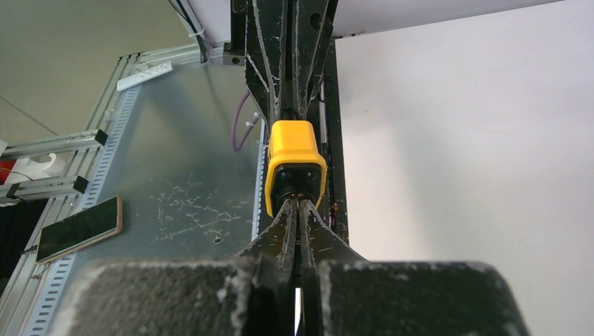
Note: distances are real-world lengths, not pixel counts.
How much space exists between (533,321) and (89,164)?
81.9 cm

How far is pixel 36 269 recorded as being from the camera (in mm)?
542

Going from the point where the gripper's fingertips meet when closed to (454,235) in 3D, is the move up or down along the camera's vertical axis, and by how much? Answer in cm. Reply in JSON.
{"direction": "down", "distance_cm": 7.7}

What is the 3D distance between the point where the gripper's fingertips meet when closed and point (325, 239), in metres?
0.058

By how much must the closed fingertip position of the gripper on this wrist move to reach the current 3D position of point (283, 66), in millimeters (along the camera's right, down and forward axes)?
(-9, -79, 31)

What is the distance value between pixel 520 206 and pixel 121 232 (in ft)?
2.133

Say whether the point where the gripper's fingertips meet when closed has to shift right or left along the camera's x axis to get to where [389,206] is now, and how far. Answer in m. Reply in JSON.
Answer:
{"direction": "right", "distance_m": 0.139}

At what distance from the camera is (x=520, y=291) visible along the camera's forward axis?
37.3 centimetres

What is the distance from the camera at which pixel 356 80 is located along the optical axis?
618 millimetres

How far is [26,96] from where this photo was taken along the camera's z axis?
4.096ft

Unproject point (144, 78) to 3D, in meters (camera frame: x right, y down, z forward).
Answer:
(-0.393, -0.228, 0.760)

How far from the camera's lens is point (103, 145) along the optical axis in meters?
0.675

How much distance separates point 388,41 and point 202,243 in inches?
22.11

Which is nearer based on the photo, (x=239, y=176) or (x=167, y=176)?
(x=239, y=176)

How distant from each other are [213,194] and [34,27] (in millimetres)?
1445

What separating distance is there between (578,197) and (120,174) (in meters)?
0.786

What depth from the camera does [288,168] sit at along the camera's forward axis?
0.456 ft

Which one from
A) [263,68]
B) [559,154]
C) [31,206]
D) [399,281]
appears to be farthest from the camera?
[31,206]

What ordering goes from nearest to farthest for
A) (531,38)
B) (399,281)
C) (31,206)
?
(399,281) → (531,38) → (31,206)

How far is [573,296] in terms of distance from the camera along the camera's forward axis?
0.360 meters

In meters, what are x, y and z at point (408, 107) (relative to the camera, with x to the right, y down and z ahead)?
(0.200, -0.113, 0.556)

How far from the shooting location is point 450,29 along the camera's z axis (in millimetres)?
639

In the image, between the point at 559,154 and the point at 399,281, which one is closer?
the point at 399,281

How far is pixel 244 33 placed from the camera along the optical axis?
0.220 meters

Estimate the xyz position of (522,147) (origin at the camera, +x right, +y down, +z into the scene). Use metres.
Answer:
(0.351, -0.033, 0.470)

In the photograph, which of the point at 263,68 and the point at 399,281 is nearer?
the point at 399,281

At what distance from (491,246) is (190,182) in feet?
1.639
